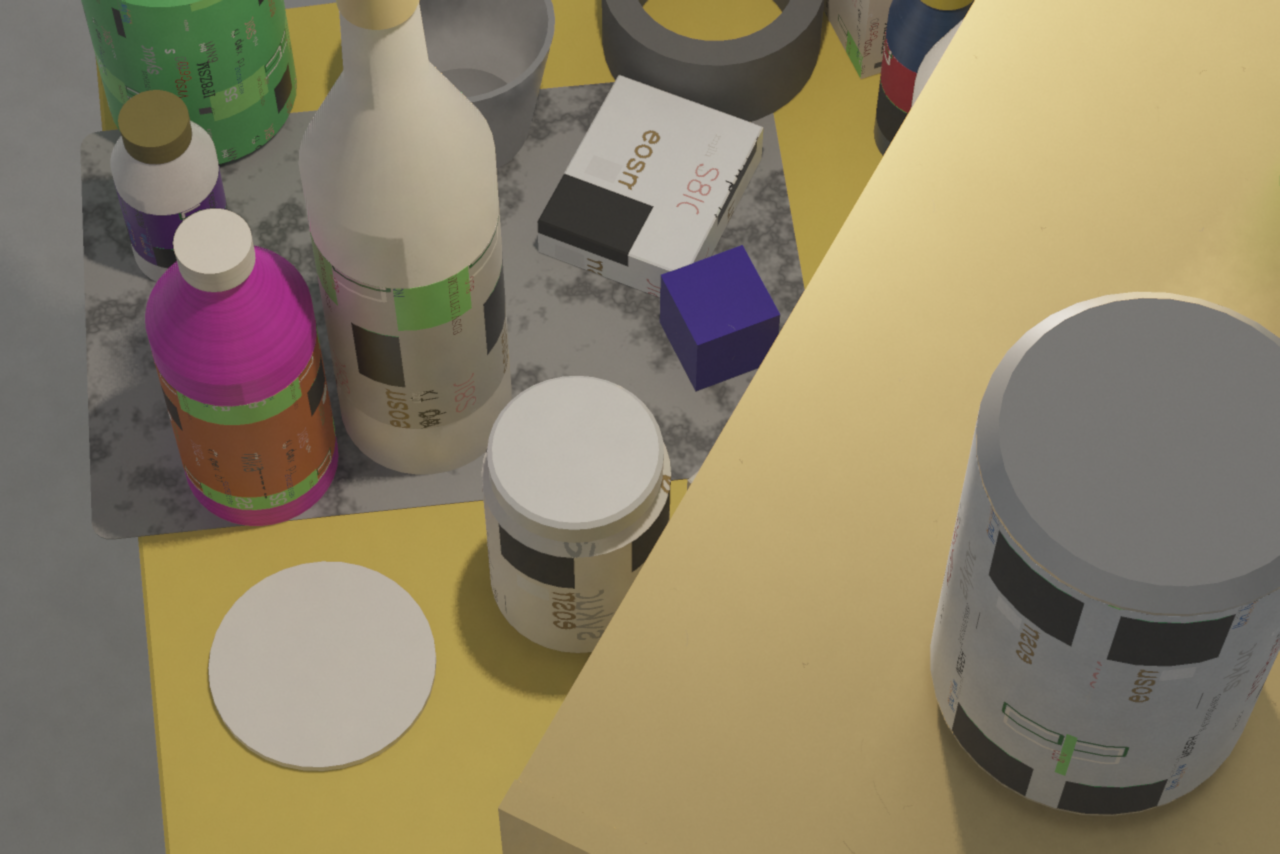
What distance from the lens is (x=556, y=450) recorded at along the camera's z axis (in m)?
1.14

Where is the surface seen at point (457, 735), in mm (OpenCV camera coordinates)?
(-76, 128, 1199)

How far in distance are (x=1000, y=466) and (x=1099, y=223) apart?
177 millimetres

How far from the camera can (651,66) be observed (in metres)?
1.33

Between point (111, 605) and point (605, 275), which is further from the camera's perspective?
point (111, 605)

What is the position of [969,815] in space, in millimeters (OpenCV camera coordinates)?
(74, 88, 651)

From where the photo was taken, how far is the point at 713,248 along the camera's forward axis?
1.31 metres

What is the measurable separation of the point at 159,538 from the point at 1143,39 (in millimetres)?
610

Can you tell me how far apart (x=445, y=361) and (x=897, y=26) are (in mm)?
259

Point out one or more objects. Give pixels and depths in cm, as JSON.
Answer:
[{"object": "bottle", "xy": [162, 175], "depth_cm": 124.2}]

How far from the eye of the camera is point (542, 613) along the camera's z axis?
3.889 ft

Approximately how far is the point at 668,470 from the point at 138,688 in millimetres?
883

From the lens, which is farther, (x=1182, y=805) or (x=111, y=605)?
(x=111, y=605)

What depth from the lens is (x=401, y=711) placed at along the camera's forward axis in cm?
120.0

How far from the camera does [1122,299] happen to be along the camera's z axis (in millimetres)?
590

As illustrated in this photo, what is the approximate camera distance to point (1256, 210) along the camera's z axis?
0.73 m

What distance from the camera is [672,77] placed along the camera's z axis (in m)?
1.32
